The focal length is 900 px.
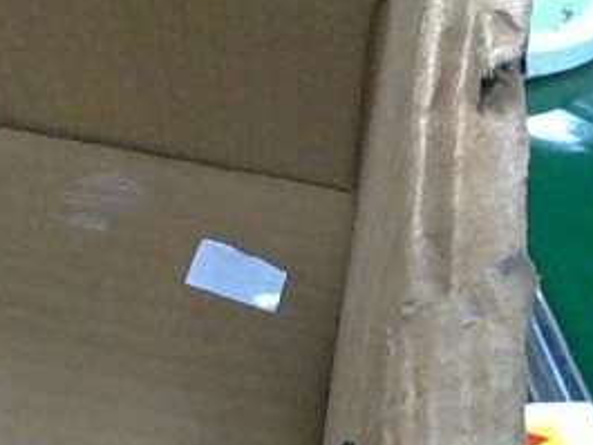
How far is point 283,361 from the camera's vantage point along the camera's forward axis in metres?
0.274

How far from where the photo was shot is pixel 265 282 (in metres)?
0.289

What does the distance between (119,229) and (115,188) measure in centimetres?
1.6

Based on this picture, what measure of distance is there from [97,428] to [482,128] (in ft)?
0.670

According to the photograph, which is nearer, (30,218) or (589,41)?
(30,218)

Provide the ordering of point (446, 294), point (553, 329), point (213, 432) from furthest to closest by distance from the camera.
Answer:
point (553, 329) > point (213, 432) > point (446, 294)

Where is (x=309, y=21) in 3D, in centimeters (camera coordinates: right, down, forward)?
(0.4, -5.4, 24.3)

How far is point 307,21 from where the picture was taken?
0.799ft

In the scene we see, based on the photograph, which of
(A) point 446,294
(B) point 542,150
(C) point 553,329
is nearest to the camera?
(A) point 446,294

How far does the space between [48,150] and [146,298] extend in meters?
0.067

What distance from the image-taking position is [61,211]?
30.1 centimetres

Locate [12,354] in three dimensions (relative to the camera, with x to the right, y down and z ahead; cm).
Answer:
(-8.7, 4.0, 27.4)

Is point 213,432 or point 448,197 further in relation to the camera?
point 213,432

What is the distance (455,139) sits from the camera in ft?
0.283

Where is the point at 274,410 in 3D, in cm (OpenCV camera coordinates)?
(-0.7, 5.6, 26.6)

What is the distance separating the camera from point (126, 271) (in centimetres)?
29.0

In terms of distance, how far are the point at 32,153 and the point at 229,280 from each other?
84 millimetres

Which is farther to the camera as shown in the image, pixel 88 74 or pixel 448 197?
pixel 88 74

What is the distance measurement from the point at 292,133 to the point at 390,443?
0.216m

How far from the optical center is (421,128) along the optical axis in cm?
9.0

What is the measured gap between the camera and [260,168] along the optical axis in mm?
308

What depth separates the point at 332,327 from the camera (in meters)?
0.281
